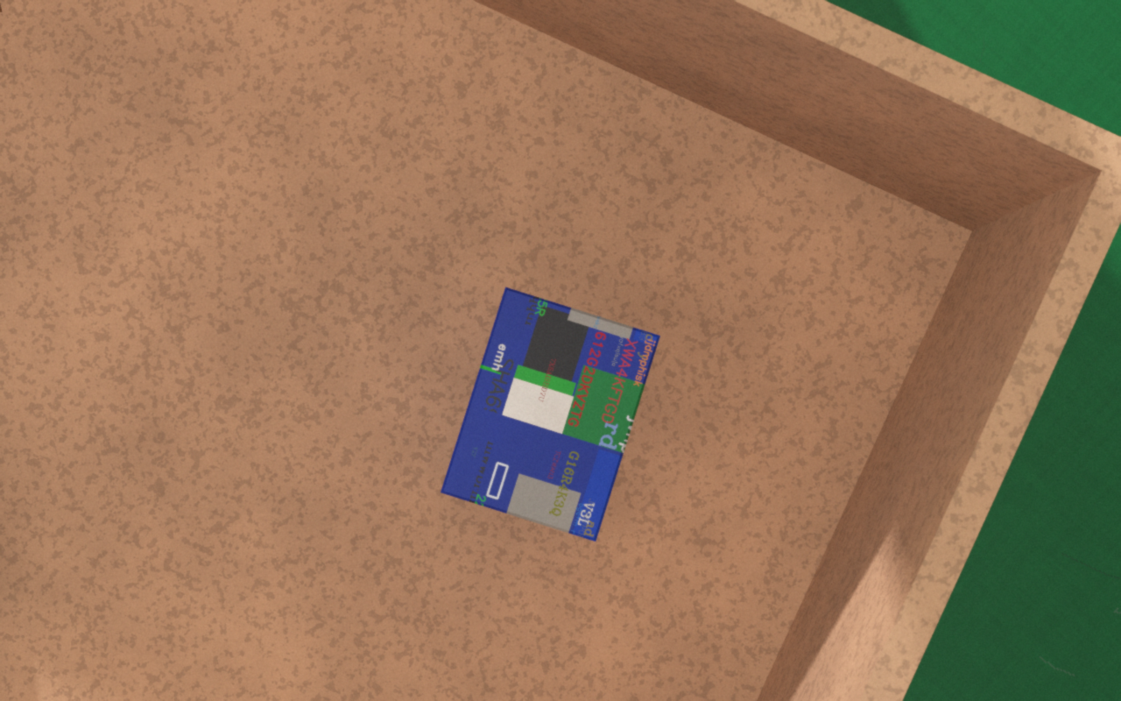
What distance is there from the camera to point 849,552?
2.121ft

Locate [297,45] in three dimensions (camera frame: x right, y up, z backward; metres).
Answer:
(-0.087, 0.101, -0.701)

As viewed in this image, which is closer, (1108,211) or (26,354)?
(1108,211)

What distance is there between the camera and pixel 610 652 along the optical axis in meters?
0.694

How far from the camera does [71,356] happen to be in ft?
2.286

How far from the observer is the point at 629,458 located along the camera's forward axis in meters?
0.696

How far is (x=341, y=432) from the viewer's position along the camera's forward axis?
696 mm

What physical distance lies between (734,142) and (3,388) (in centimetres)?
25.4

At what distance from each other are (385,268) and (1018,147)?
23.2 cm

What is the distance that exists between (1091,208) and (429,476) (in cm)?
25.3

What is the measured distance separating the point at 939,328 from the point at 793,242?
5.8 centimetres

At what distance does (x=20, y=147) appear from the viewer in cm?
69.9

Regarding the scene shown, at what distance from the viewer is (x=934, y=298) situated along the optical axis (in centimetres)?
69.8

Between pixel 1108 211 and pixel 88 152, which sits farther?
pixel 88 152

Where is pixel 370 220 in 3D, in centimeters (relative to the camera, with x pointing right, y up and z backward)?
(-6.3, 4.3, -69.9)

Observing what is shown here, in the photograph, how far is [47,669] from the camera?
69.3cm

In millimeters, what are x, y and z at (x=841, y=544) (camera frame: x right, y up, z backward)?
(89, -61, -668)

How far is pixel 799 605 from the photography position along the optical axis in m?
0.694

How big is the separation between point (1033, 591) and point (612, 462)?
15.7cm

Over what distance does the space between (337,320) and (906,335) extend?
18.7cm
